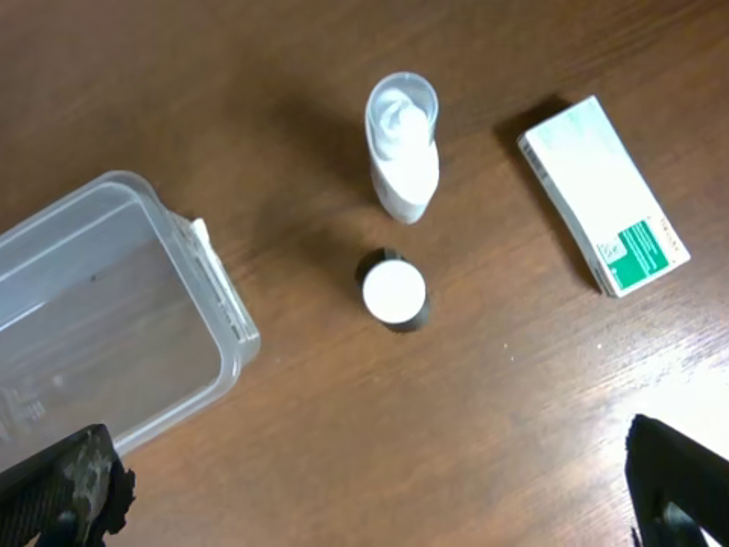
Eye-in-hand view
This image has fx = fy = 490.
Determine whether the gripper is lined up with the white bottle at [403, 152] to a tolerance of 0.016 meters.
No.
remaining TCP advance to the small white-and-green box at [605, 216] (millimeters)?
Around 226 millimeters.
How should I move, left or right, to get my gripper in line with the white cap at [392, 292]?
Right.
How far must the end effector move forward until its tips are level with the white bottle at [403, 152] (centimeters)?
Around 16.4 centimeters.
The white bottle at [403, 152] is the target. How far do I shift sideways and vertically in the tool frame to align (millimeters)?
Right 24 millimeters; up 26 millimeters.
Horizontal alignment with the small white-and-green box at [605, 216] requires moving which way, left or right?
Right.
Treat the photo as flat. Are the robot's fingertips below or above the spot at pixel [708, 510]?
Above.
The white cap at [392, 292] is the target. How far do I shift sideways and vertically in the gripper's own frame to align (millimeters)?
Right 19 millimeters; down 35 millimeters.
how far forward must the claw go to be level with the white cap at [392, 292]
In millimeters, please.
Around 138 millimeters.
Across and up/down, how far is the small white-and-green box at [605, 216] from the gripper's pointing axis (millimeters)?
Right 159 millimeters; down 26 millimeters.
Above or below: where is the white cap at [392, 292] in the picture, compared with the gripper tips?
Above.
